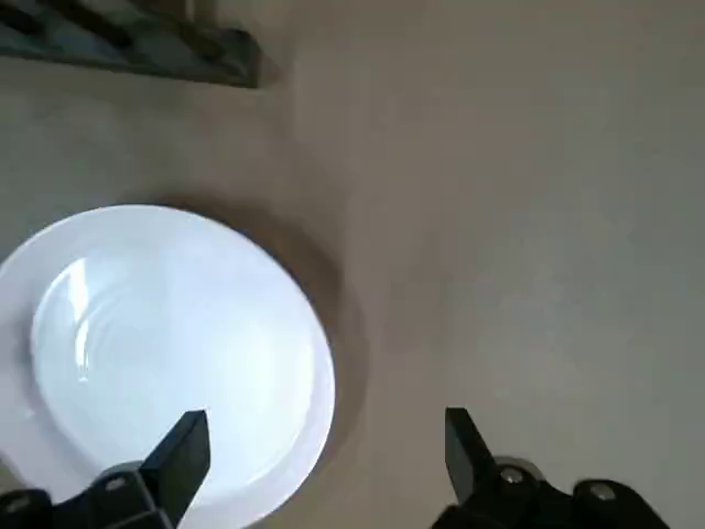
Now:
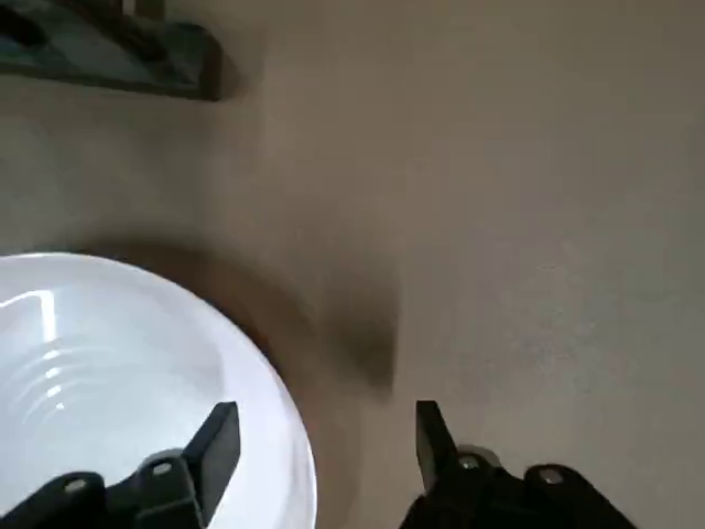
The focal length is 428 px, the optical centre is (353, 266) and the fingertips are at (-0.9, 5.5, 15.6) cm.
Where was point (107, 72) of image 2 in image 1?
[178, 67]
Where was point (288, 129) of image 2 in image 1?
[311, 111]
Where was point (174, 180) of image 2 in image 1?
[222, 150]
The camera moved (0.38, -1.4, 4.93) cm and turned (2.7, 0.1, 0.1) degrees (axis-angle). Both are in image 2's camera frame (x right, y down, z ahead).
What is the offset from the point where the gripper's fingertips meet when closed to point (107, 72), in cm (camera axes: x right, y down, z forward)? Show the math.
Same point in image 1: (178, 67)
Lens distortion: small
With the camera's turn undone = (178, 67) rotated by (-2.7, -0.1, -0.1) degrees = (180, 91)
Parallax in x = 180 - 107 = 73 px
Pixels from centre = 180 - 353 = -173 px
Depth = (focal length * move right - pixels from centre * move ahead) / parallax = (428 * 0.38 - (-173) * 4.93) / 73 = (162.64 - (-852.89)) / 73 = 1015.53 / 73 = 13.9 cm
Right of the camera ~ -8.1 cm
Down from the camera ~ -6.4 cm
Offset = (right, down, depth) - fingertips = (-8.1, -6.4, 13.9) - (-0.9, 5.5, 15.6) = (-7.2, -11.9, -1.7) cm
Between the fingers? no
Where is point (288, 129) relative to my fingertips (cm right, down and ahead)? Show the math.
Same point in image 1: (311, 111)
Lens distortion: small
With the camera's turn undone = (311, 111) rotated by (-2.7, -0.1, -0.1) degrees = (311, 133)
Parallax in x = 311 - 288 = 23 px
Pixels from centre = 311 - 353 = -42 px
Depth = (focal length * move right - pixels from centre * move ahead) / parallax = (428 * 0.38 - (-42) * 4.93) / 23 = (162.64 - (-207.06)) / 23 = 369.7 / 23 = 16.1 cm
Right of the camera = (x - centre x) * depth / focal length = (288 - 353) * 16.1 / 428 = -2.4 cm
Down from the camera = (y - centre y) * depth / focal length = (129 - 266) * 16.1 / 428 = -5.2 cm
Offset = (right, down, depth) - fingertips = (-2.4, -5.2, 16.1) - (-0.9, 5.5, 15.6) = (-1.5, -10.7, 0.5) cm
Between the fingers? no
